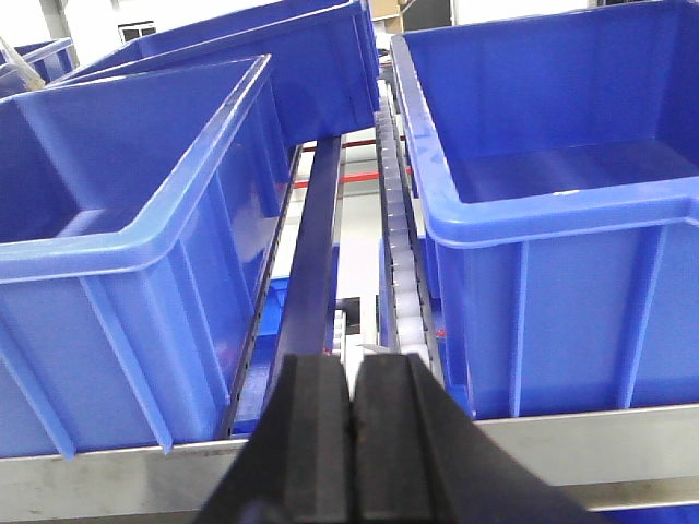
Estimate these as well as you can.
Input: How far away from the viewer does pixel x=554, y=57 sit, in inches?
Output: 25.1 inches
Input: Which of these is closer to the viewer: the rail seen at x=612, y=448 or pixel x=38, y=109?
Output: the rail seen at x=612, y=448
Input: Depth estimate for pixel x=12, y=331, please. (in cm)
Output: 30.6 centimetres
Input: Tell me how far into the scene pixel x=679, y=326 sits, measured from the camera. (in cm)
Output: 30.5 centimetres
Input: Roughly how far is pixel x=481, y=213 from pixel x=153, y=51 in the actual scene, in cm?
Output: 85.9 centimetres
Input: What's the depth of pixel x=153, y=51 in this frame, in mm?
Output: 951 millimetres
